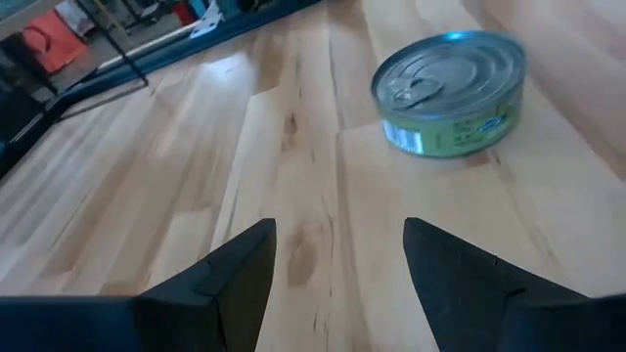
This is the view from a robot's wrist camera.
Does the can lie on the left-hand or right-hand side of the gripper?
=> Right.
Depth reading at the can?
=> 7 in.
